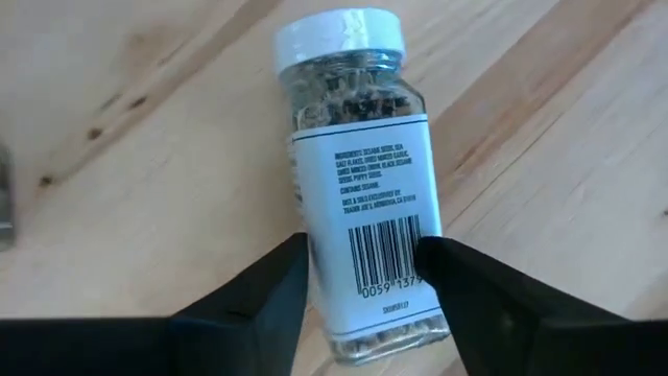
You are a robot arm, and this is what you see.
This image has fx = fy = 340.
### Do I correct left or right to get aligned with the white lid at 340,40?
Left.

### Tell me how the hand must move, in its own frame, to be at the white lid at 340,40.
Left: 10 mm, up: 62 mm, forward: 13 mm.

